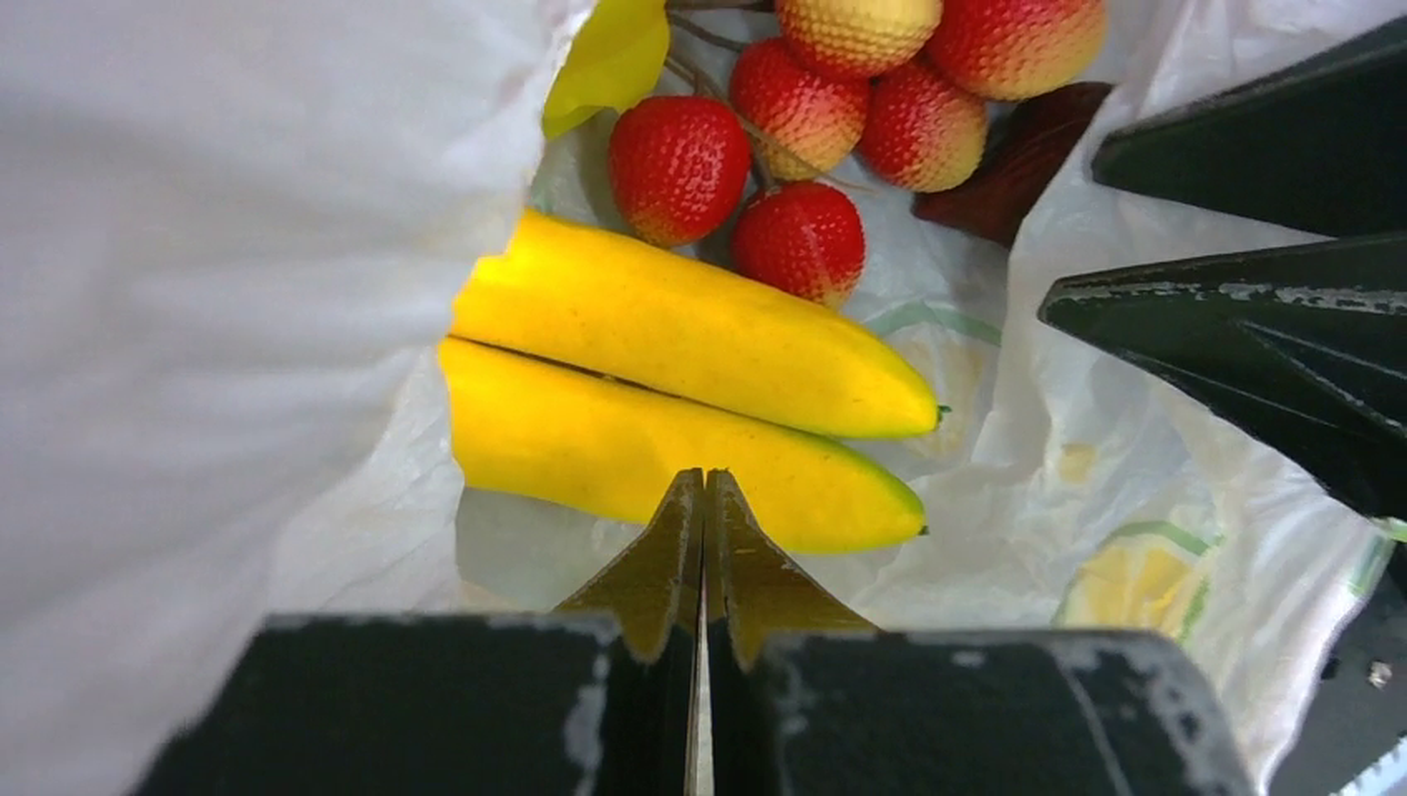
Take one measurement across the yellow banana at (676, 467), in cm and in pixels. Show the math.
Physical size ≈ 11.7 cm
Opposite edges: (449, 408), (920, 531)
Apparent size = √((920 − 449)² + (531 − 408)²) = 487 px
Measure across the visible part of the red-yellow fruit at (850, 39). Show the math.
Physical size ≈ 3.2 cm
Opposite edges: (787, 39), (926, 39)
Apparent size = 926 − 787 = 139 px
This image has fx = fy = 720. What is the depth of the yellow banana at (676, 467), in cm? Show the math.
Depth = focal length × physical size ÷ apparent size = 720 × 11.7 ÷ 487 = 17.3 cm
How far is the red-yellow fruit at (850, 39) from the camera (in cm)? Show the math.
Depth = focal length × physical size ÷ apparent size = 720 × 3.2 ÷ 139 = 16.6 cm
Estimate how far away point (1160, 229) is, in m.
0.181
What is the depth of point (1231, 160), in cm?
16.4
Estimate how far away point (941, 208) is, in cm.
21.9
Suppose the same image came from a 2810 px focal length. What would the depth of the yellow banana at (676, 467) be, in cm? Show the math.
Depth = focal length × physical size ÷ apparent size = 2810 × 11.7 ÷ 487 = 67.5 cm
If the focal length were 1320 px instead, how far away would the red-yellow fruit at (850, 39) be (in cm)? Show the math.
Depth = focal length × physical size ÷ apparent size = 1320 × 3.2 ÷ 139 = 30.4 cm
